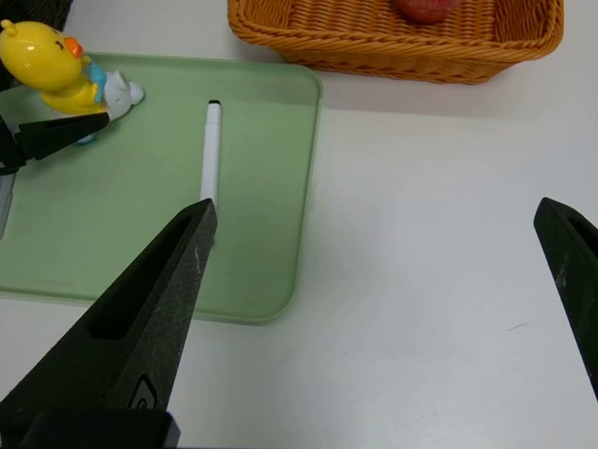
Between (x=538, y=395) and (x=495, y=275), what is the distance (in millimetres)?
105

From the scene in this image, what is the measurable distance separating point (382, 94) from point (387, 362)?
10.64 inches

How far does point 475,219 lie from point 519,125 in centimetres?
11.6

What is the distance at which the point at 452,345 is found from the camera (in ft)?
1.148

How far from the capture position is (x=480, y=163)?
399 mm

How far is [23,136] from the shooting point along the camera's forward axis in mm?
377

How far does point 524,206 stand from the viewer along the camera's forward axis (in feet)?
1.246

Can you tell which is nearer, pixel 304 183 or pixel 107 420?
pixel 107 420

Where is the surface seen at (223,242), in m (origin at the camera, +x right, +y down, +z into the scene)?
(-0.071, 0.017, 0.406)

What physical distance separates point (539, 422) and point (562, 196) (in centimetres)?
20.6

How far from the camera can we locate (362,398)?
1.139ft

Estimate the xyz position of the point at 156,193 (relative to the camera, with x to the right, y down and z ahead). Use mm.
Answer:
(-141, -31, 431)

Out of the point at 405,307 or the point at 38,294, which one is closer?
the point at 405,307

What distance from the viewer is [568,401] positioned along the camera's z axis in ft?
1.061

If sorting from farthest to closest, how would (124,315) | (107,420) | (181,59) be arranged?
1. (181,59)
2. (124,315)
3. (107,420)

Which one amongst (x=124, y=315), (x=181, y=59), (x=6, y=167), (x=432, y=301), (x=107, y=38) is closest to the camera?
(x=124, y=315)

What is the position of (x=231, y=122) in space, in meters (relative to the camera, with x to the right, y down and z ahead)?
(-0.069, -0.106, 0.446)

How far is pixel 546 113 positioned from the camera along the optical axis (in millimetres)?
408

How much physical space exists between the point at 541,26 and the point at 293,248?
29.8 centimetres

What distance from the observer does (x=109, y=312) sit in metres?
0.084

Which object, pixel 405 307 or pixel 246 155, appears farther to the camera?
pixel 246 155

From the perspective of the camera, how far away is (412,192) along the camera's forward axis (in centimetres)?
39.9

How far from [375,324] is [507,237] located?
148 mm
